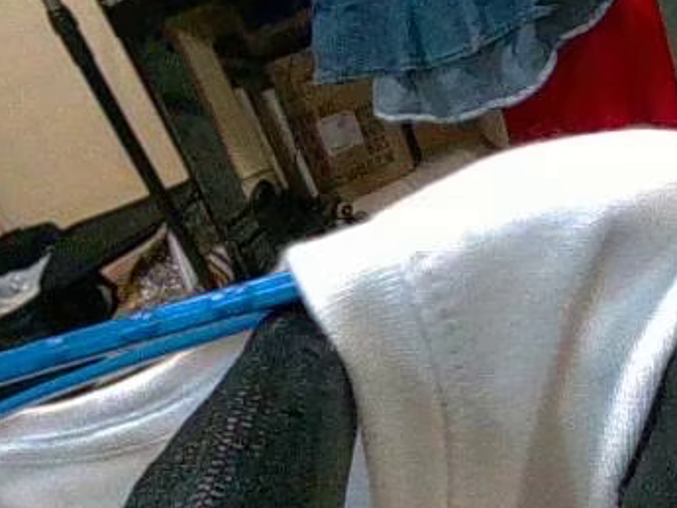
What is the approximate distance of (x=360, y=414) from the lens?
0.08 m

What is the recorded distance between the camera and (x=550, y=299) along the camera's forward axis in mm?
83

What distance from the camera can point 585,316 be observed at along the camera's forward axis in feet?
0.28

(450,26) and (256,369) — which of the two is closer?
(256,369)

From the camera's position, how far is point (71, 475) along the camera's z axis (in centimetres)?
12.2

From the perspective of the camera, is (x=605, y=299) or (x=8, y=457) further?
(x=8, y=457)

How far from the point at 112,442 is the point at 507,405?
59mm

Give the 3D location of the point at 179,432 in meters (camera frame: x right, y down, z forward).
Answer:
(-0.014, 0.016, 0.074)

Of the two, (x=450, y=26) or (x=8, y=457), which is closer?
(x=8, y=457)

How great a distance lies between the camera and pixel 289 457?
2.74 inches

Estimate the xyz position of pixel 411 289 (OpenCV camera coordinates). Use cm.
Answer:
(0.8, 0.4, 8.1)

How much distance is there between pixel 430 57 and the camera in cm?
100.7

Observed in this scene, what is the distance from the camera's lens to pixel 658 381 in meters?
0.08

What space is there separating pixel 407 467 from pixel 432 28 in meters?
0.96

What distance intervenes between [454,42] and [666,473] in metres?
0.95

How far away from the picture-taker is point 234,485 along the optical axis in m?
0.07

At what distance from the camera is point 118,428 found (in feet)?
0.38

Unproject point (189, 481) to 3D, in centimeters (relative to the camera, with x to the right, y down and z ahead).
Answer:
(-1.2, 1.9, 6.7)

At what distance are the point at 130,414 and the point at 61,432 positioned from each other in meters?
0.01

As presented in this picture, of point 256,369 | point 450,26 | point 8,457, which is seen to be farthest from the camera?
point 450,26

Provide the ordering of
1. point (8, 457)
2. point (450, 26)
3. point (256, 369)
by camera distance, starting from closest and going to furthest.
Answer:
point (256, 369) → point (8, 457) → point (450, 26)

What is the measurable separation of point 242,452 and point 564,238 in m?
0.04

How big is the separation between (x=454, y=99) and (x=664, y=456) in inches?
39.30
